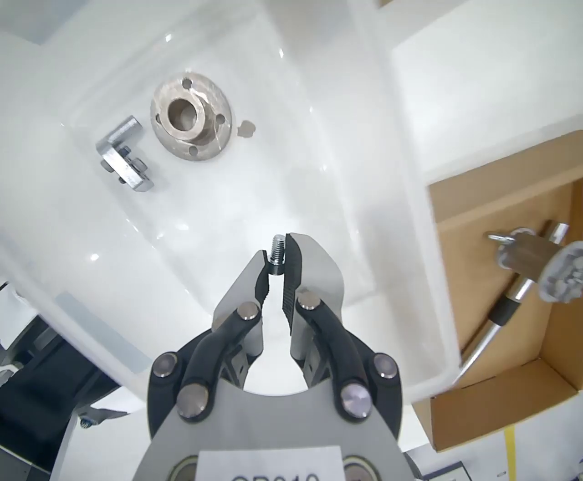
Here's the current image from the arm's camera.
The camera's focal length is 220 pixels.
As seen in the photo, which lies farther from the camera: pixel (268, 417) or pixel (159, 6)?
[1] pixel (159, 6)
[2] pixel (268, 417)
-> 1
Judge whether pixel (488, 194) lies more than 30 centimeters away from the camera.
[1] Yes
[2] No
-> 2
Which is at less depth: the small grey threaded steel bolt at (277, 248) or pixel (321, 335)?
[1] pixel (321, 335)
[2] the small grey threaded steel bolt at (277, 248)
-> 1
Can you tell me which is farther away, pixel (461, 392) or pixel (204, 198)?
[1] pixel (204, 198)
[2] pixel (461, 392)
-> 2
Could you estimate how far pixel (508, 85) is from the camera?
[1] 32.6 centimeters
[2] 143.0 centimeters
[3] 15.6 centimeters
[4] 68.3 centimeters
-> 3
